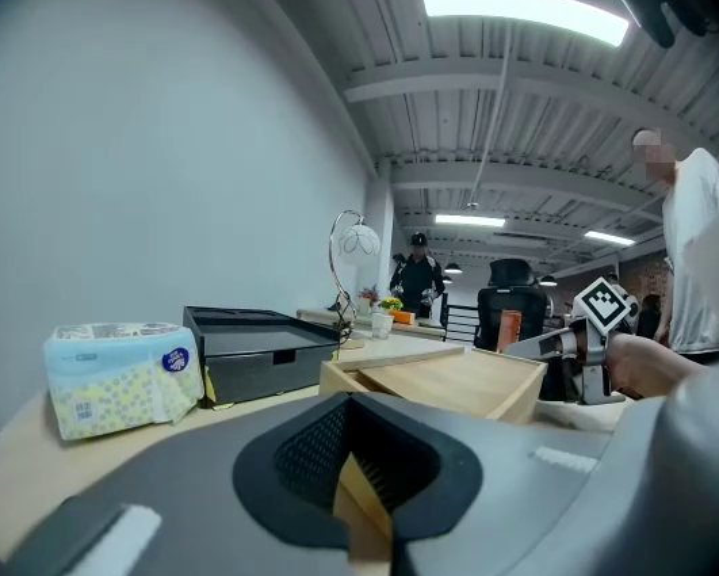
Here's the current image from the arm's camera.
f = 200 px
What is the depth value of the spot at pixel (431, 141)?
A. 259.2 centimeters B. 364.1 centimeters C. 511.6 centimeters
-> A
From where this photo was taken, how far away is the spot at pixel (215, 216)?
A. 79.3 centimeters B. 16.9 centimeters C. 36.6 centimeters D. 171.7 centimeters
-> A
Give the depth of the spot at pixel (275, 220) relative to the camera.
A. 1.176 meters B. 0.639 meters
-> A
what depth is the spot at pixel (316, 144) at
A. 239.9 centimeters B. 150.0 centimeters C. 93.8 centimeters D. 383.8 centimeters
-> B
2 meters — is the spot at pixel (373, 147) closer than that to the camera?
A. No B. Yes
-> A
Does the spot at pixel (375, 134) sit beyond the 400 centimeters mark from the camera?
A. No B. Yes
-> A
